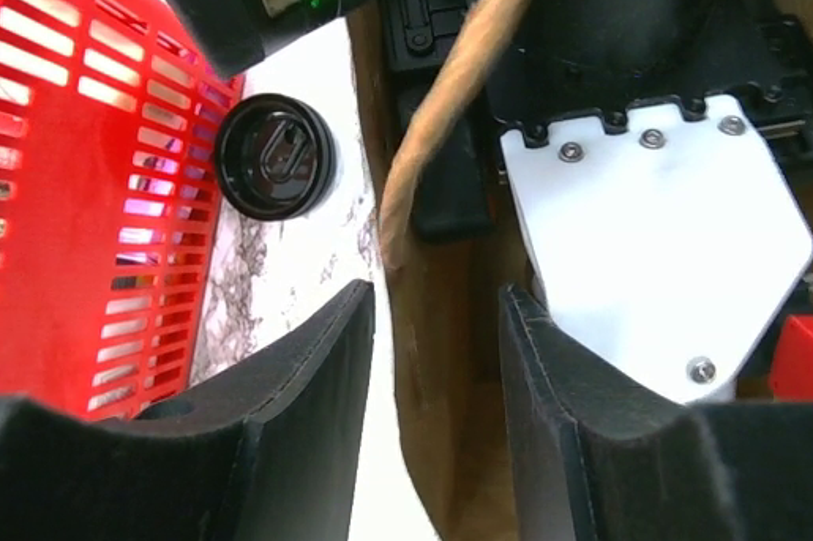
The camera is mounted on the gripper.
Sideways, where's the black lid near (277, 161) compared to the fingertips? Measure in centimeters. left: 12.7 cm
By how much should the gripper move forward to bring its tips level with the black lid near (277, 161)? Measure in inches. about 9.4 in
